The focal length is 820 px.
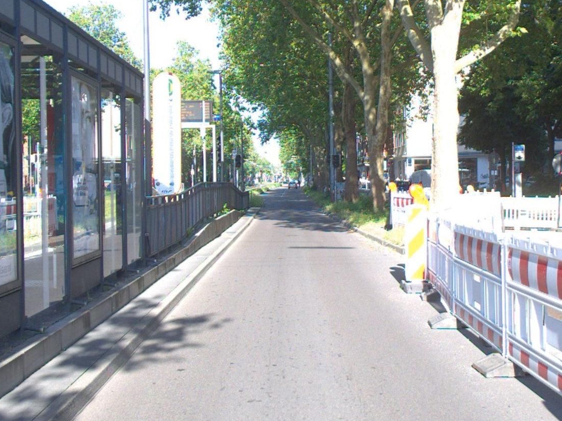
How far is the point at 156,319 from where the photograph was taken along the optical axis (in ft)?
28.6

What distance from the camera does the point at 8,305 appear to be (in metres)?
5.95

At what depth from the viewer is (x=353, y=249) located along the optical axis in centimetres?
1907

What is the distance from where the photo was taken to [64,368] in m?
6.35

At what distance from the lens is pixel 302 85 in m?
69.2

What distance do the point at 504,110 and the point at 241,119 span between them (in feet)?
54.5

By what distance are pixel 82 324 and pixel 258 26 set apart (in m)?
40.2

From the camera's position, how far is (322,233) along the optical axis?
2559cm

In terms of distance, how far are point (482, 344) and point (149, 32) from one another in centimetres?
794

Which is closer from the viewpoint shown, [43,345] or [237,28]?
[43,345]

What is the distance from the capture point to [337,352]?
297 inches

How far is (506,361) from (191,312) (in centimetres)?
428

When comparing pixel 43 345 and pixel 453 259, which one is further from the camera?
pixel 453 259

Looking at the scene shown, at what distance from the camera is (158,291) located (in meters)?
10.8

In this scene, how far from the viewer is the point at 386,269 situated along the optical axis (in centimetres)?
1468

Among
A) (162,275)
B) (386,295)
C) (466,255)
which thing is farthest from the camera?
(162,275)

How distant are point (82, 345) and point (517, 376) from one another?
3694 mm

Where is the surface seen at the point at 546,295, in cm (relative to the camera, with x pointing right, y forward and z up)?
(195, 598, -60)

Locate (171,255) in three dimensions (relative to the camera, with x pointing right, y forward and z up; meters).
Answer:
(-1.81, 13.68, -0.71)

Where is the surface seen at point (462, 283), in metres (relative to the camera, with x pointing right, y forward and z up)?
(1.93, 8.69, -0.74)

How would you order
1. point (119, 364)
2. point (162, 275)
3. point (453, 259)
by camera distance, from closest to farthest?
point (119, 364) → point (453, 259) → point (162, 275)

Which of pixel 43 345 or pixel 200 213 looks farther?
pixel 200 213

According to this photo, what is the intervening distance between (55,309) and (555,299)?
4697 millimetres
